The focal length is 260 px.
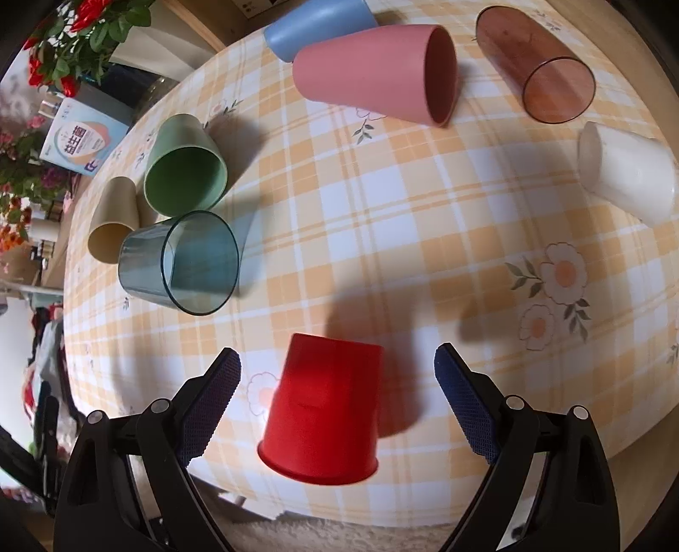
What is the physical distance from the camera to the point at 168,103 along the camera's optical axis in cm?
30.5

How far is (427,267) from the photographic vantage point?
0.476 ft

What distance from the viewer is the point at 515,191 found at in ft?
0.427

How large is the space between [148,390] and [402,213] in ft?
1.013

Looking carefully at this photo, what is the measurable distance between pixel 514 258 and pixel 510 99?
0.435 ft

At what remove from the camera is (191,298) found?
186mm

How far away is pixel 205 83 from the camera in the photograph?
26.9cm

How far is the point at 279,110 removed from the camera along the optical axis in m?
0.202

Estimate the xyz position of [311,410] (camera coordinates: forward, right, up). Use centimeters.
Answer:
(10.2, -1.0, -5.5)

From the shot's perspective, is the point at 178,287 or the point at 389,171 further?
the point at 178,287

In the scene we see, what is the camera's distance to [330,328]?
16.1 cm

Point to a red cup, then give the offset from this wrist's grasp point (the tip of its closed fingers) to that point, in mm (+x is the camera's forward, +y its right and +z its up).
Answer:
(325, 408), offset (-27, -5, -17)

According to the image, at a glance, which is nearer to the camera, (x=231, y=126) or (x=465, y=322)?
(x=465, y=322)

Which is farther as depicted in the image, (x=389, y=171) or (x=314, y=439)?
(x=389, y=171)

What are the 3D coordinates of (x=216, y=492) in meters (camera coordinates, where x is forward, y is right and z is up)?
(0.179, -0.120, -0.211)

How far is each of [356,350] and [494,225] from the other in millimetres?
109

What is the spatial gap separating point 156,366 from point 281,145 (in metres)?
0.248

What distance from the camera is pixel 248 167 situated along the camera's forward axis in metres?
0.203
